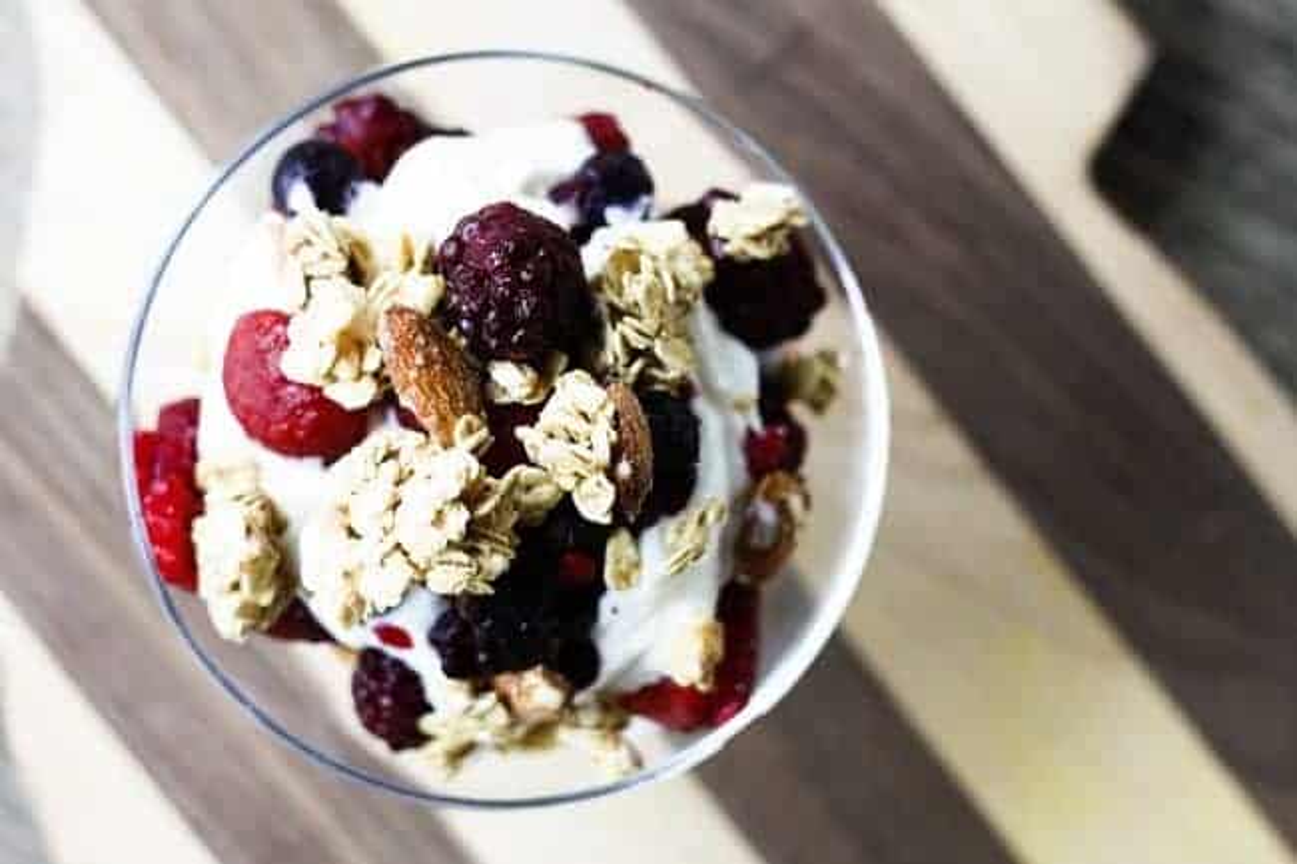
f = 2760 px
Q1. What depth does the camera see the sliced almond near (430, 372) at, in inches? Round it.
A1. Maybe 14 inches.

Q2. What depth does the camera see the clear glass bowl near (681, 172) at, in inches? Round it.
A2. Maybe 16 inches.

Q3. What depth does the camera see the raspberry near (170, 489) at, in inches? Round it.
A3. Maybe 15 inches.

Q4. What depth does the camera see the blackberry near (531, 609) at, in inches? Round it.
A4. Maybe 14 inches.

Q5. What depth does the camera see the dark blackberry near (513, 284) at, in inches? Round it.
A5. Maybe 14 inches.

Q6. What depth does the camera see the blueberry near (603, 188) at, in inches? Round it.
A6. Maybe 15 inches.

